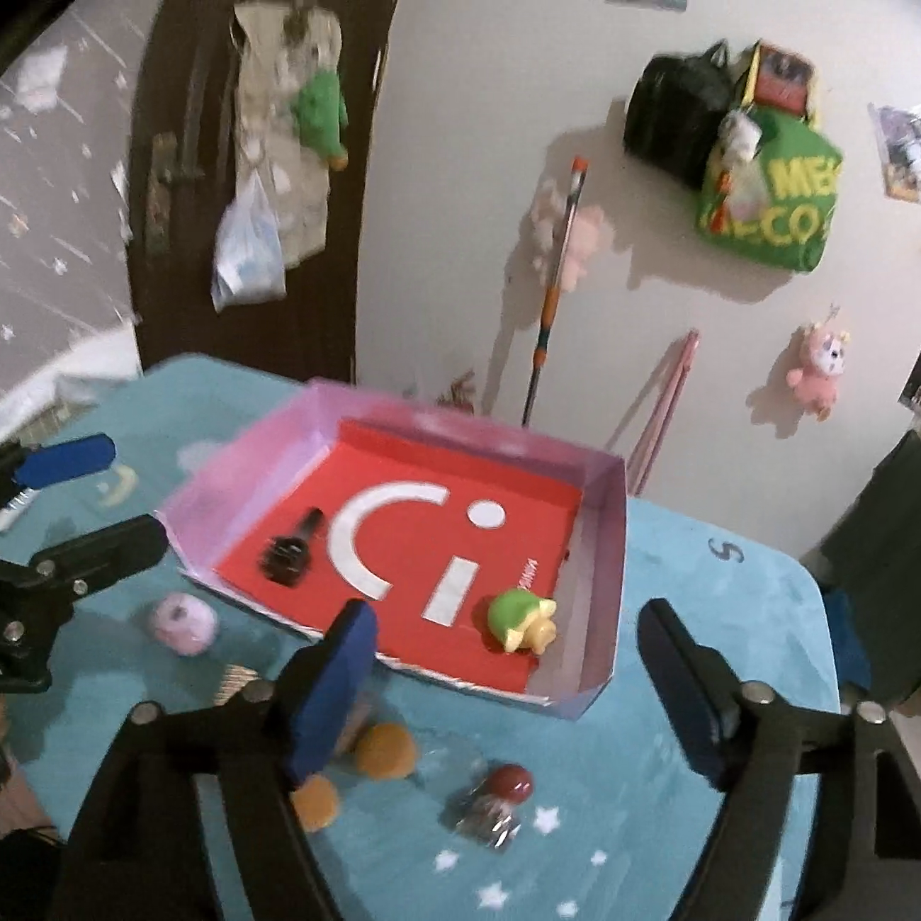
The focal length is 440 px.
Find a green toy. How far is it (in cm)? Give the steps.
Position in the image: (518, 615)
Endpoints: (488, 621), (552, 621)
Apparent size = 552 - 488 = 64 px
Physical size ≈ 4.3 cm
Distance from the camera = focal length · physical size / apparent size = 440 · 4.3 / 64 = 29.6 cm
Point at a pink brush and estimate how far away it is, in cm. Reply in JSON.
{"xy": [647, 445], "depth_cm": 125.9}
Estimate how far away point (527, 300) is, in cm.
115.8
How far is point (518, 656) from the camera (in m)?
0.287
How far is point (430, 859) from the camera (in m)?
0.173
